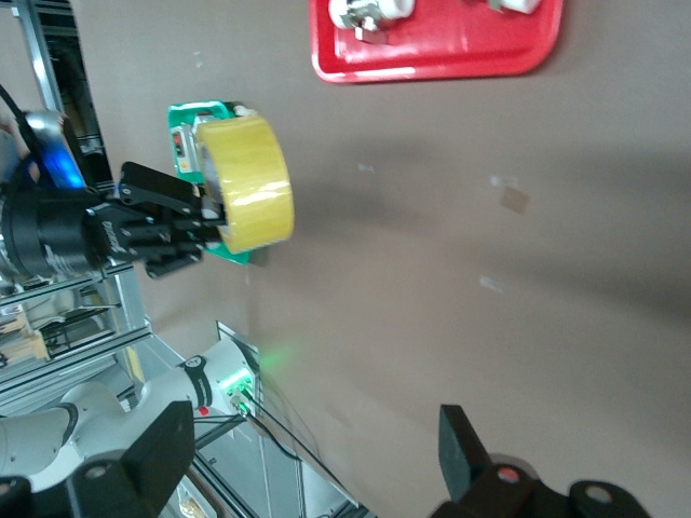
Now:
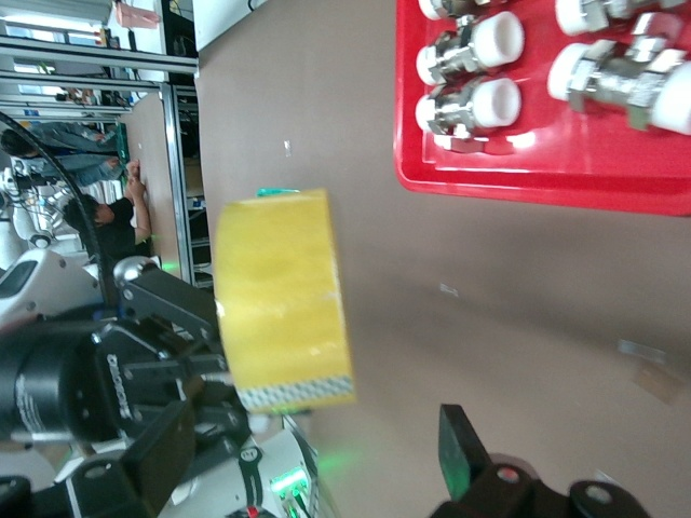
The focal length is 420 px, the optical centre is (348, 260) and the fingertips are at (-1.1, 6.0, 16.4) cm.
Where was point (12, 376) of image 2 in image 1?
[31, 230]
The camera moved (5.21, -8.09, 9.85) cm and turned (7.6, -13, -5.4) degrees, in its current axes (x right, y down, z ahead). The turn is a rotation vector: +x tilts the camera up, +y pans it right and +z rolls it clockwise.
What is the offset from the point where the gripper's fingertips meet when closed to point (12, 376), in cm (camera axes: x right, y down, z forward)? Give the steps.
Match in image 1: (31, 230)
Lens distortion: small
Corrected for the turn = (31, 230) rotated by (-7.6, 13, 5.4) degrees = (163, 264)
Parallax in x = 163 - 12 = 151 px
Pixels from centre = 163 - 348 = -185 px
Depth = (focal length · move right - pixels from centre · move ahead) / parallax = (420 · 5.21 - (-185) · 9.85) / 151 = (2188.2 - (-1822.25)) / 151 = 4010.45 / 151 = 26.6 cm
Right of the camera ≈ -21.6 cm
Down from the camera ≈ 7.4 cm
Offset = (right, down, depth) - fingertips = (-21.6, 7.4, 26.6) - (-1.1, 6.0, 16.4) = (-20.5, 1.4, 10.2) cm
Between the fingers? no
